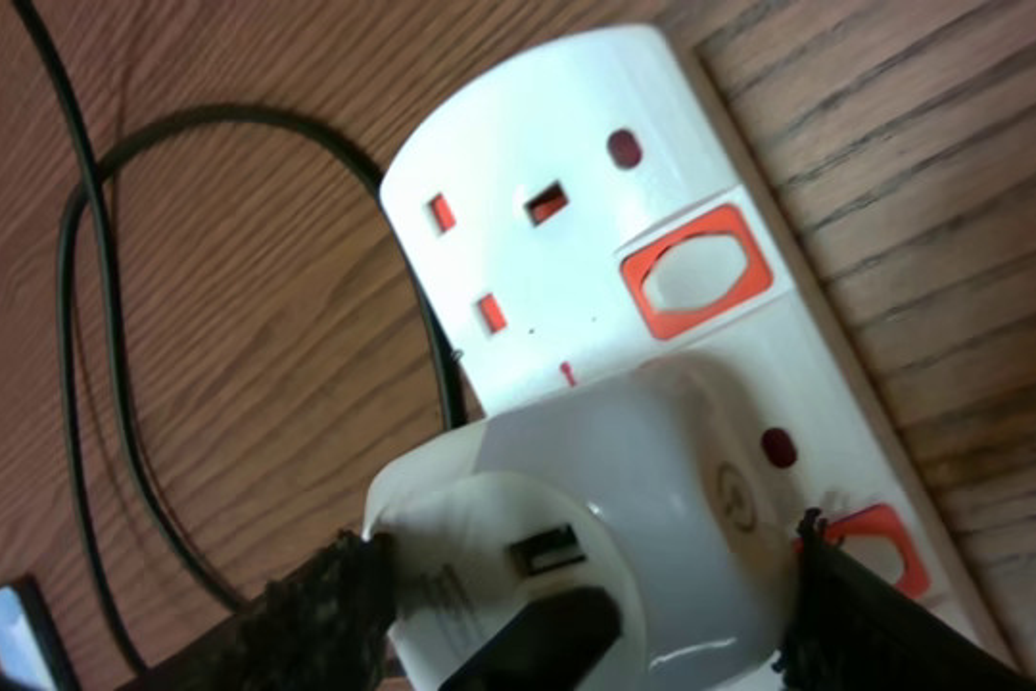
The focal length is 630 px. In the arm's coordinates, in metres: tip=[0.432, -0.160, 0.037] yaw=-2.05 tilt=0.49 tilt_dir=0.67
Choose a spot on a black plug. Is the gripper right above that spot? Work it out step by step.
Black plug: at (540, 624)
Going straight down, the gripper lands at: (597, 570)
Error right in the image ≈ 0.003 m
Error up in the image ≈ 0.005 m (measured parallel to the ground, though from here the point appears below the landing spot)
Image right, in the arm's axes = (cos(yaw), sin(yaw)) = (cos(-2.05), sin(-2.05)) = (-0.461, -0.887)
Image up, in the arm's axes = (-sin(yaw), cos(yaw)) = (0.887, -0.461)
Move = error right × image right + error up × image up = 0.003 × (-0.461, -0.887) + 0.005 × (0.887, -0.461) = (0.003, -0.005) m
Goal = tip + move = (0.432, -0.160) + (0.003, -0.005) = (0.435, -0.165) m
Distance to move = √(0.003² + (-0.005)²) = 0.006 m
Lined up (within 0.02 m)? 0.006 < 0.02, so yes
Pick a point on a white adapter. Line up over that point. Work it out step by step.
White adapter: at (586, 519)
Going straight down, the gripper lands at: (597, 570)
Error right in the image ≈ 0.005 m
Error up in the image ≈ 0.016 m
Image right, in the arm's axes = (cos(yaw), sin(yaw)) = (cos(-2.05), sin(-2.05)) = (-0.461, -0.887)
Image up, in the arm's axes = (-sin(yaw), cos(yaw)) = (0.887, -0.461)
Move = error right × image right + error up × image up = 0.005 × (-0.461, -0.887) + 0.016 × (0.887, -0.461) = (0.012, -0.012) m
Goal = tip + move = (0.432, -0.160) + (0.012, -0.012) = (0.444, -0.172) m
Distance to move = √(0.012² + (-0.012)²) = 0.017 m
Lined up to begin with (within 0.02 m)? 0.017 < 0.02, so yes
